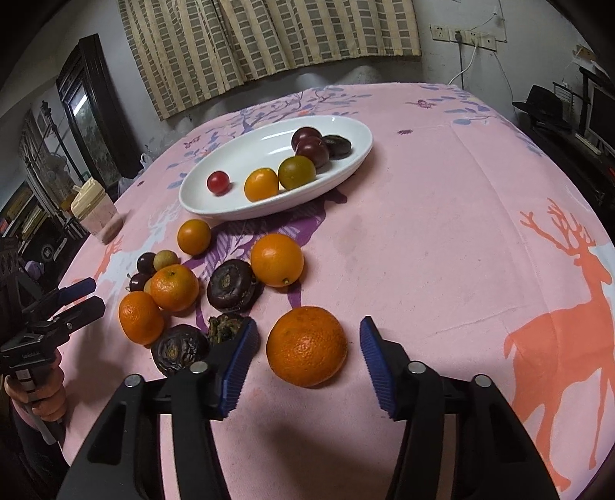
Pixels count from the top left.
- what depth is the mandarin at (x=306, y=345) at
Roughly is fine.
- 11 cm
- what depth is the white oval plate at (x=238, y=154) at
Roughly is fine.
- 35 cm
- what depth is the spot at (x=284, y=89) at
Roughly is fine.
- 93 cm
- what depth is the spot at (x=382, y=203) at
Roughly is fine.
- 20 cm
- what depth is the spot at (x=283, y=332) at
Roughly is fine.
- 12 cm
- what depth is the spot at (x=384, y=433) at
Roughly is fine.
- 9 cm
